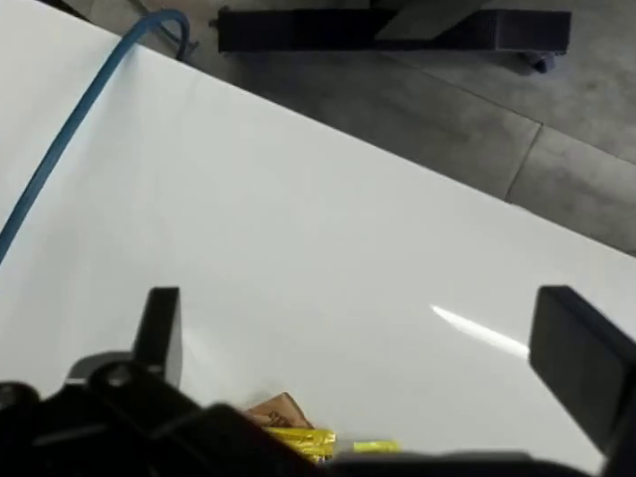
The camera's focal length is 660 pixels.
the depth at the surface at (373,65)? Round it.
129 centimeters

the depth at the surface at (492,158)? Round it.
134 centimeters

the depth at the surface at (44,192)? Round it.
46 centimeters

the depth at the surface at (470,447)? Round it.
51 centimeters

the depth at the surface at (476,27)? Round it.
119 centimeters

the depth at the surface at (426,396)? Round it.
50 centimeters

